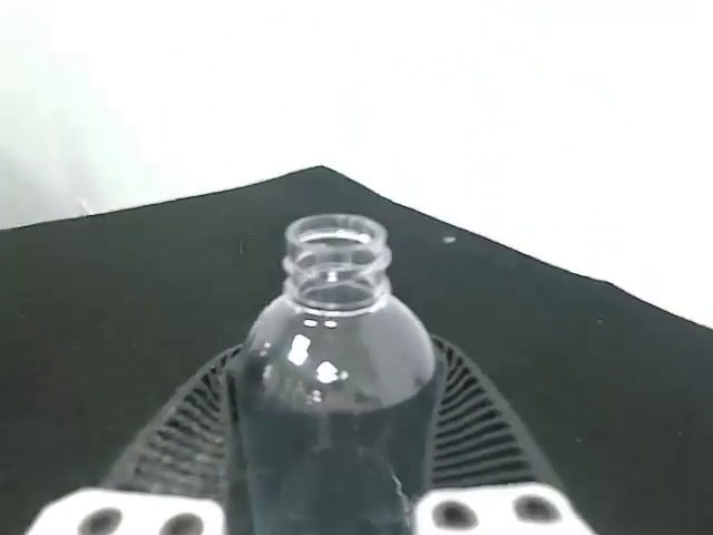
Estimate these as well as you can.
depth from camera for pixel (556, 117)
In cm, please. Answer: 36.6 centimetres
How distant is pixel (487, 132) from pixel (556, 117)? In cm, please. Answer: 5.3 centimetres
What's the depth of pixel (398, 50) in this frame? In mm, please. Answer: 420 millimetres
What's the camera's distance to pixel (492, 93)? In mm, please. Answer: 388 millimetres
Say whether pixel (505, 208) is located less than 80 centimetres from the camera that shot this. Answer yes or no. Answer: yes
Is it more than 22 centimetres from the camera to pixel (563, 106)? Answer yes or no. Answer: yes
